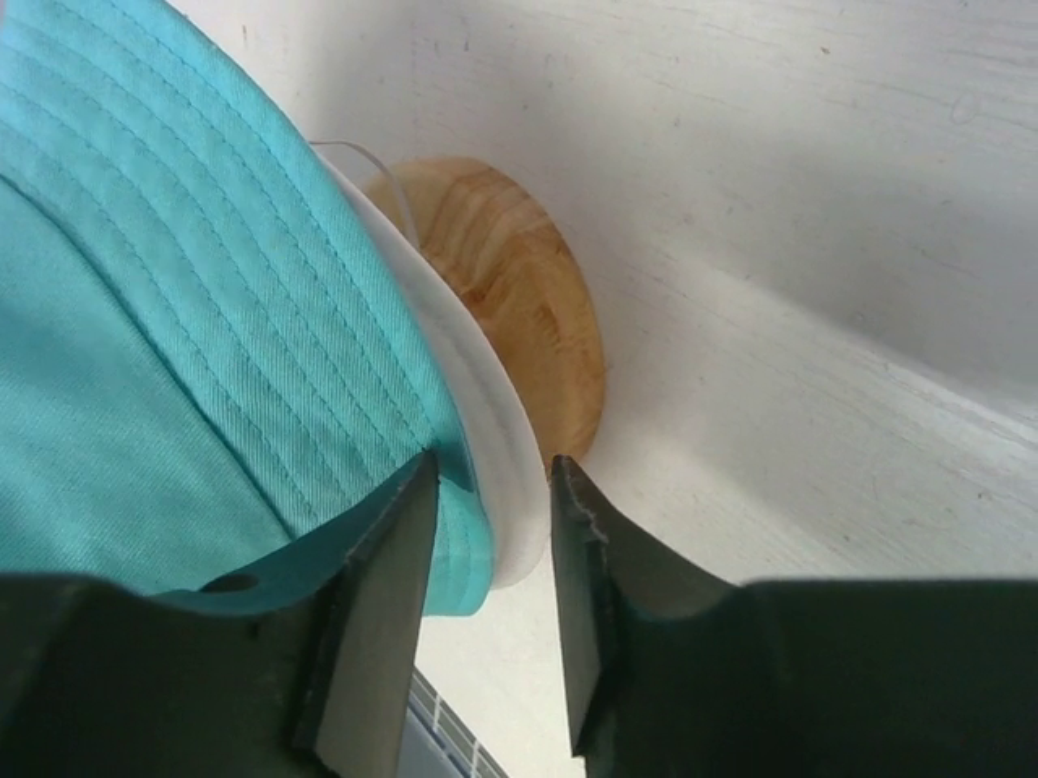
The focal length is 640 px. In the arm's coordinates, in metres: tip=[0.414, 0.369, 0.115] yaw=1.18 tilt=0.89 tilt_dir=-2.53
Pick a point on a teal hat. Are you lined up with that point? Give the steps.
Teal hat: pixel (221, 373)
Where the gripper would land if lowered straight down: (492, 469)
Offset right in the image ≈ -0.047 m
Offset up in the image ≈ 0.022 m
Image right, in the arm's axes = (cos(yaw), sin(yaw)) = (cos(1.18), sin(1.18)) = (0.381, 0.925)
Image up, in the arm's axes = (-sin(yaw), cos(yaw)) = (-0.925, 0.381)
Move = offset right * image right + offset up * image up = -0.047 * (0.381, 0.925) + 0.022 * (-0.925, 0.381) = (-0.038, -0.035) m
Goal = tip + move = (0.414, 0.369) + (-0.038, -0.035) = (0.376, 0.334) m
Distance to move = sqrt((-0.038)^2 + (-0.035)^2) = 0.052 m
Lined up (within 0.02 m)? 0.052 >= 0.02, so no
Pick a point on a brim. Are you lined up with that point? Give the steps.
Brim: pixel (211, 222)
Where the gripper would land if lowered straight down: (492, 469)
Offset right in the image ≈ -0.051 m
Offset up in the image ≈ 0.054 m
Image right, in the arm's axes = (cos(yaw), sin(yaw)) = (cos(1.18), sin(1.18)) = (0.381, 0.925)
Image up, in the arm's axes = (-sin(yaw), cos(yaw)) = (-0.925, 0.381)
Move = offset right * image right + offset up * image up = -0.051 * (0.381, 0.925) + 0.054 * (-0.925, 0.381) = (-0.069, -0.027) m
Goal = tip + move = (0.414, 0.369) + (-0.069, -0.027) = (0.345, 0.342) m
Distance to move = sqrt((-0.069)^2 + (-0.027)^2) = 0.074 m
Lined up (within 0.02 m)? 0.074 >= 0.02, so no
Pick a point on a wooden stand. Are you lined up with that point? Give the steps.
Wooden stand: pixel (492, 242)
Where the gripper would land if lowered straight down: (492, 469)
Offset right in the image ≈ -0.076 m
Offset up in the image ≈ 0.030 m
Image right, in the arm's axes = (cos(yaw), sin(yaw)) = (cos(1.18), sin(1.18)) = (0.381, 0.925)
Image up, in the arm's axes = (-sin(yaw), cos(yaw)) = (-0.925, 0.381)
Move = offset right * image right + offset up * image up = -0.076 * (0.381, 0.925) + 0.030 * (-0.925, 0.381) = (-0.057, -0.059) m
Goal = tip + move = (0.414, 0.369) + (-0.057, -0.059) = (0.357, 0.310) m
Distance to move = sqrt((-0.057)^2 + (-0.059)^2) = 0.082 m
Lined up (within 0.02 m)? 0.082 >= 0.02, so no
